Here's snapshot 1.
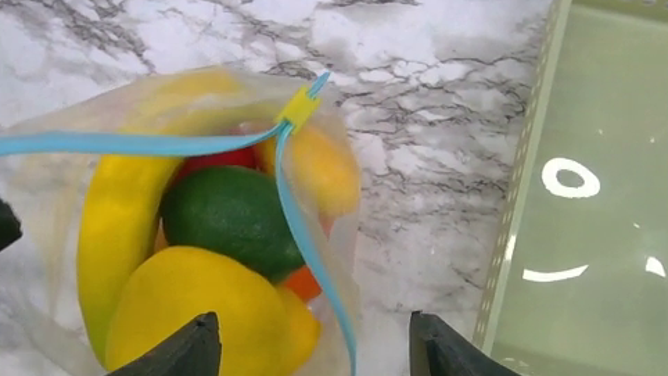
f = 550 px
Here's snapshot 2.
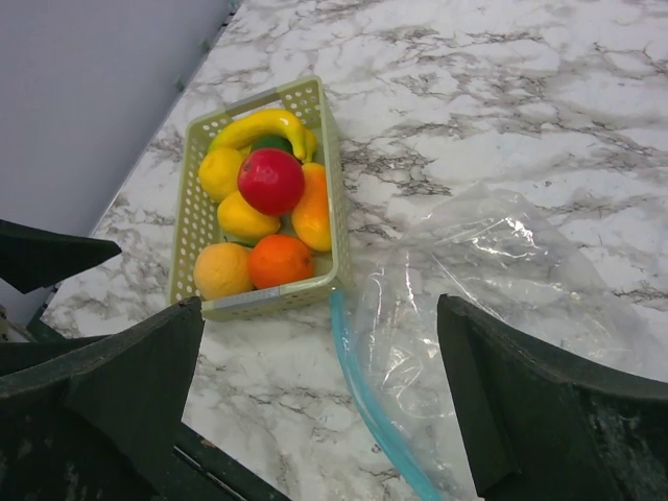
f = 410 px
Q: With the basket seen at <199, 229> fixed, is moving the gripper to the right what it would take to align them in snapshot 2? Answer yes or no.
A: no
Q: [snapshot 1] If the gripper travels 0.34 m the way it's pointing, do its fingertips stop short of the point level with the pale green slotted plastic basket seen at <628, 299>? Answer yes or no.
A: no
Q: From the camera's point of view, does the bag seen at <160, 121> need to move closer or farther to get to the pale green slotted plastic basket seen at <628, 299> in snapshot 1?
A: farther
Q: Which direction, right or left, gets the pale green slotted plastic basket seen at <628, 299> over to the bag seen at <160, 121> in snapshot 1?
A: left
